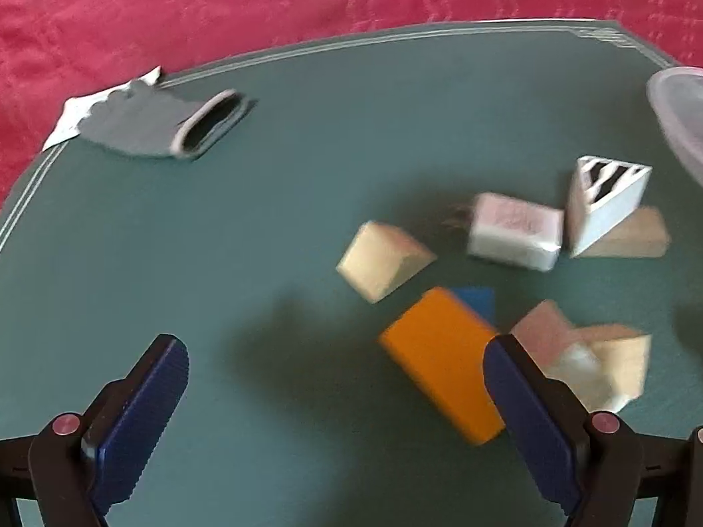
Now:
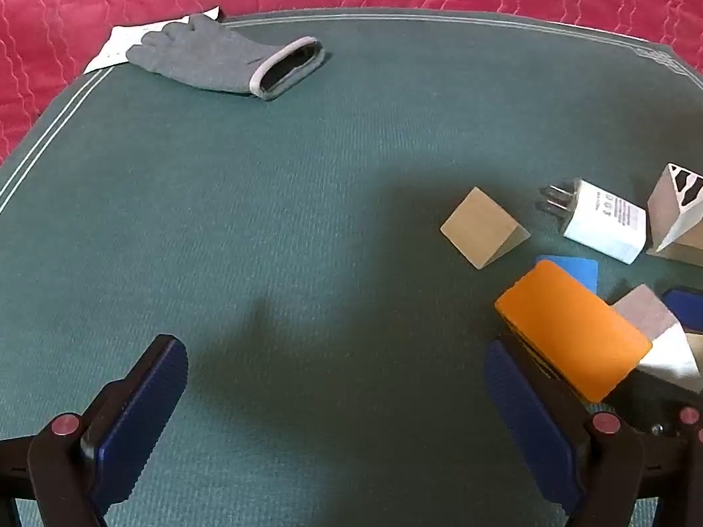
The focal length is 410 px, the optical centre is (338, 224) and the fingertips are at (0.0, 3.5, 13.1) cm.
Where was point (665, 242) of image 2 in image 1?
[586, 243]
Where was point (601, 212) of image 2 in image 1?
[503, 225]
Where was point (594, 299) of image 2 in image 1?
[471, 328]
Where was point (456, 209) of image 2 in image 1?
[351, 247]
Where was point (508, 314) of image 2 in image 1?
[395, 348]
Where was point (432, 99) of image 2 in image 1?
[348, 131]
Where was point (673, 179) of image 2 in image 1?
[584, 175]
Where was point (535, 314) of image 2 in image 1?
[411, 349]
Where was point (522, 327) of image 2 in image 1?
[408, 360]
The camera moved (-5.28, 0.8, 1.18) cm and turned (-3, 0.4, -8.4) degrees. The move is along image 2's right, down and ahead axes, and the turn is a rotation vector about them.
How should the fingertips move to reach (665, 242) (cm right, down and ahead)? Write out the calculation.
In image 1: (586, 243)
Lens distortion: too large to triangulate
Depth ≈ 16.1 cm
Right of the camera ≈ 16.8 cm
Down from the camera ≈ 1.0 cm
From the fingertips = (right, down, depth) - fingertips = (16.8, 1.0, 16.1) - (0.0, 3.5, 13.1) = (16.8, -2.5, 3.0) cm
Between the fingers? no
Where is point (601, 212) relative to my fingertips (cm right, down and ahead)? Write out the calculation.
In image 1: (503, 225)
Lens distortion: too large to triangulate
Depth ≈ 17.3 cm
Right of the camera ≈ 13.0 cm
Down from the camera ≈ -0.6 cm
From the fingertips = (right, down, depth) - fingertips = (13.0, -0.6, 17.3) - (0.0, 3.5, 13.1) = (13.0, -4.1, 4.2) cm
Between the fingers? no
